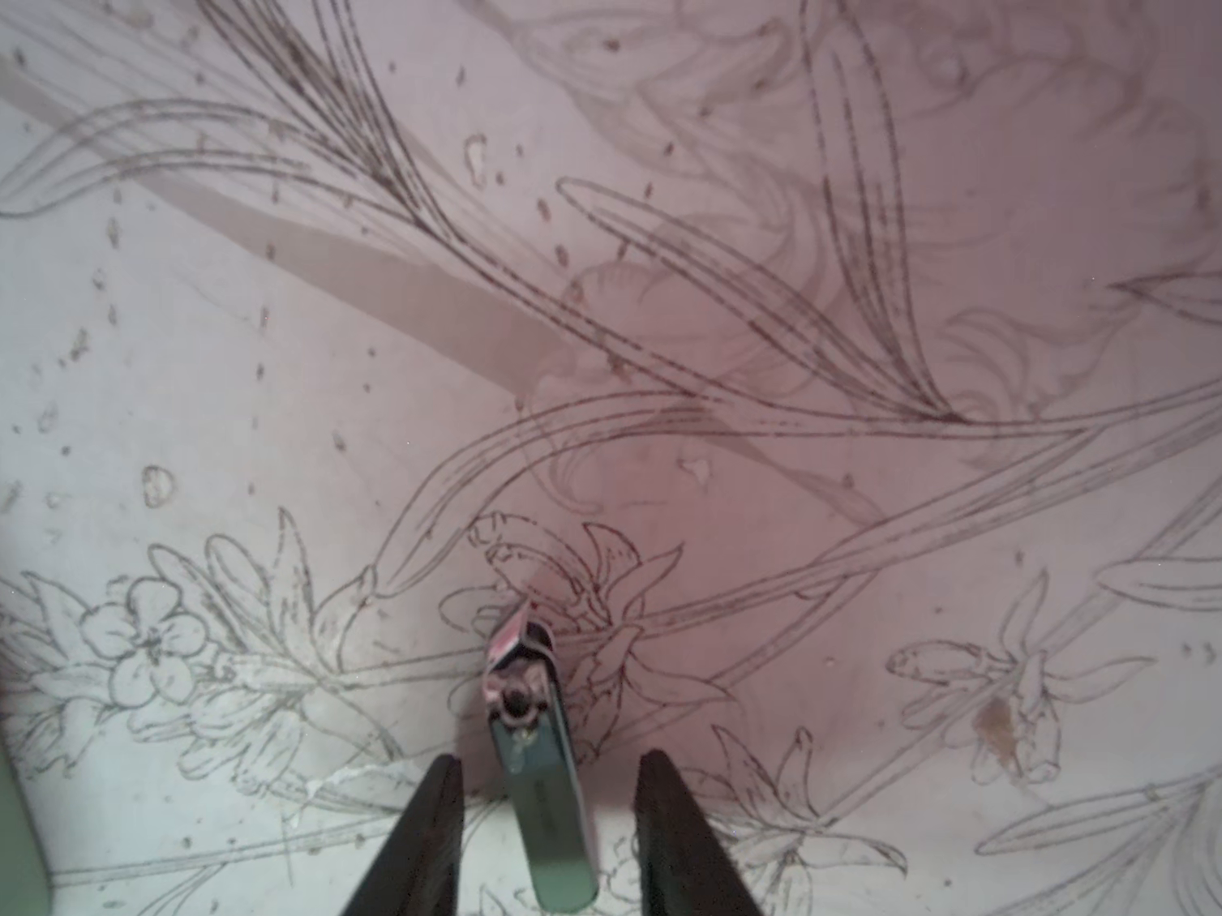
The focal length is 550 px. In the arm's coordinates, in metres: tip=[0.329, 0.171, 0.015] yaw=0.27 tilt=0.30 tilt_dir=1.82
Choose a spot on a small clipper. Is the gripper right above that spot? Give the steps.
Small clipper: pixel (542, 792)
Spot straight below the gripper: (554, 787)
Error right in the image ≈ -0.002 m
Error up in the image ≈ 0.003 m
Image right, in the arm's axes = (cos(yaw), sin(yaw)) = (cos(0.27), sin(0.27)) = (0.964, 0.267)
Image up, in the arm's axes = (-sin(yaw), cos(yaw)) = (-0.267, 0.964)
Move = error right * image right + error up * image up = -0.002 * (0.964, 0.267) + 0.003 * (-0.267, 0.964) = (-0.003, 0.002) m
New position = tip + move = (0.329, 0.171) + (-0.003, 0.002) = (0.326, 0.173) m
Distance to move = sqrt((-0.003)^2 + 0.002^2) = 0.004 m
Lined up (within 0.02 m)? 0.004 < 0.02, so yes
